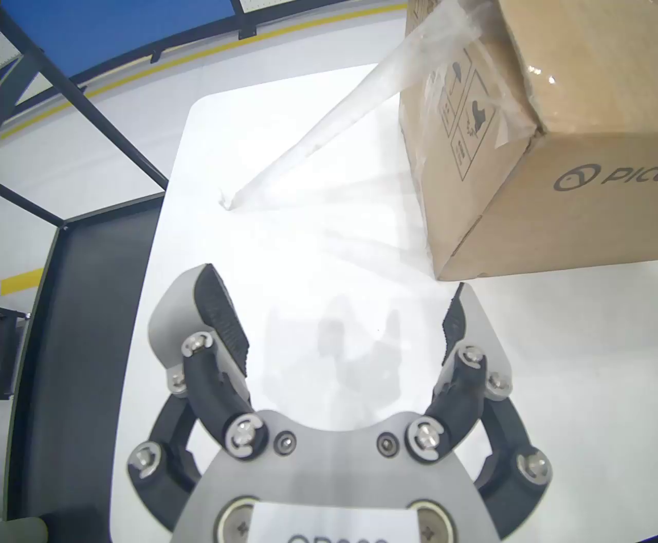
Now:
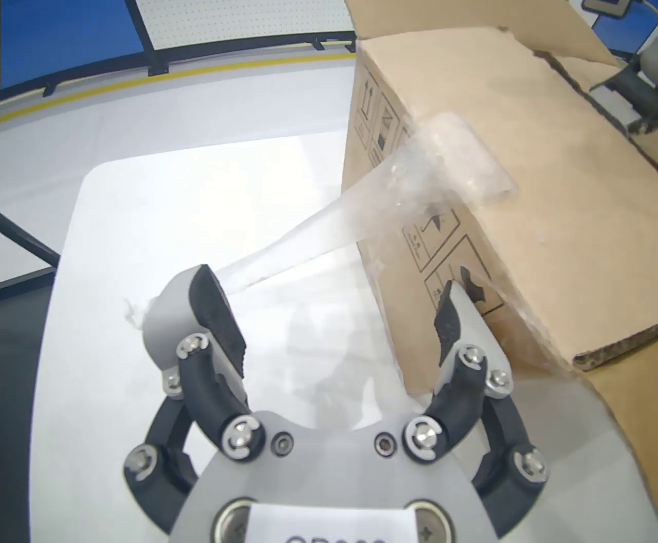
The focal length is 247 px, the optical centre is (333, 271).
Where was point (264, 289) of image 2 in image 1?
[321, 190]
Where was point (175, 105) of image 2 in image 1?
[260, 65]
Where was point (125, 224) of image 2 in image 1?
[219, 141]
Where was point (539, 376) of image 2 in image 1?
[524, 178]
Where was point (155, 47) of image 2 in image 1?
[245, 10]
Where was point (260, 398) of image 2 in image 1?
[307, 267]
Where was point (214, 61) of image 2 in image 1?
[298, 19]
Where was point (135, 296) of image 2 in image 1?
[224, 191]
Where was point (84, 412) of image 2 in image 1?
[185, 262]
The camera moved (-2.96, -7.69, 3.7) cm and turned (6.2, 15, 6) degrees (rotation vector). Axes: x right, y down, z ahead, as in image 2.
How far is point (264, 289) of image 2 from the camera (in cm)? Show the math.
In image 1: (321, 190)
Lens distortion: small
With the camera's turn undone = (321, 190) rotated by (-6.2, -15, -6) degrees = (248, 221)
Parallax in y = 221 - 289 = -68 px
Pixels from centre = 221 - 271 = -50 px
Depth = (focal length * move down - pixels from centre * move ahead) / parallax = (247 * (-7.69) - (-50) * 3.7) / (-68) = (-1899.43 - (-185)) / (-68) = -1714.43 / (-68) = 25.2 cm
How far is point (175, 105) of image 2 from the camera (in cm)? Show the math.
In image 1: (260, 65)
Lens distortion: too large to triangulate
Estimated depth ~ 135.4 cm
